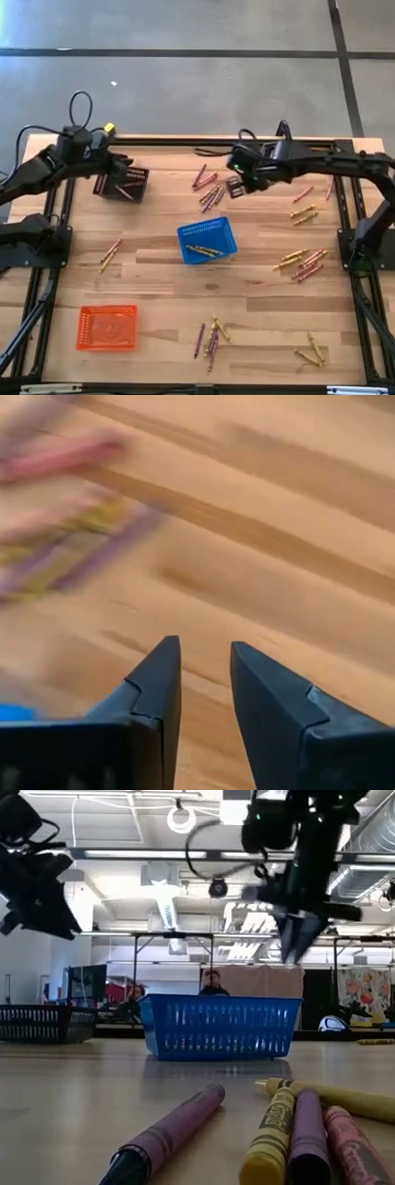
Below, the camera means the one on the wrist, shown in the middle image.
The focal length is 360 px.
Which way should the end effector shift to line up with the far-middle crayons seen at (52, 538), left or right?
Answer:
Left, judging by the image.
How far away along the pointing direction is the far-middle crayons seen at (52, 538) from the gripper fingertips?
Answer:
The far-middle crayons seen at (52, 538): 12.8 cm.
